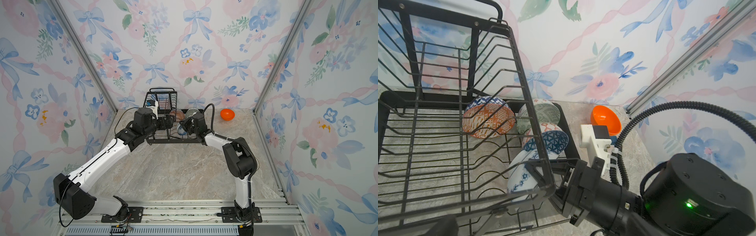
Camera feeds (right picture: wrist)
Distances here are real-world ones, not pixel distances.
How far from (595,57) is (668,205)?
456 mm

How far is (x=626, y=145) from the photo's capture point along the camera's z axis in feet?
2.236

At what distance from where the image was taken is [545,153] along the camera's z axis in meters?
0.181

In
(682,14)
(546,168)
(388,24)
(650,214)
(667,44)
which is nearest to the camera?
(546,168)

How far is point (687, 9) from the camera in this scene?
1.793 feet

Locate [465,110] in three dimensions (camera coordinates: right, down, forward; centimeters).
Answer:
(-21.0, -1.4, 33.3)

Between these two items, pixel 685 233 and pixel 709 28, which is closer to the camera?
pixel 685 233

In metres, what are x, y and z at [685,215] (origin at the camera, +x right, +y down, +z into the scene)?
(0.108, 0.085, 0.177)

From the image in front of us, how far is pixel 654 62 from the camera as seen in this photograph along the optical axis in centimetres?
68.1

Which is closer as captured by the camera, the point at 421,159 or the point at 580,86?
the point at 421,159

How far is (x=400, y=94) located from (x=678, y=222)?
18.98 inches

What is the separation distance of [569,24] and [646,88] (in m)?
0.488

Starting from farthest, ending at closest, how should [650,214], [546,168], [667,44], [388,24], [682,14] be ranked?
[667,44]
[682,14]
[388,24]
[650,214]
[546,168]

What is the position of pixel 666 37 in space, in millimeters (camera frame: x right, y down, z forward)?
(304, -234, 601)

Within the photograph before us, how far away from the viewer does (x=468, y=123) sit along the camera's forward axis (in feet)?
1.192

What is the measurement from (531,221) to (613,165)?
0.740ft

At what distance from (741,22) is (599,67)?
1.356ft

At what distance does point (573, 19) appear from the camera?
44.3cm

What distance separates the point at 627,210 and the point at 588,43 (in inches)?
16.53

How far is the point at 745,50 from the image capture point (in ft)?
1.958

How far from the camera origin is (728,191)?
0.181 metres

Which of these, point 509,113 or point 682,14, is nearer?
point 509,113

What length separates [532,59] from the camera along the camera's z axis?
0.485 metres
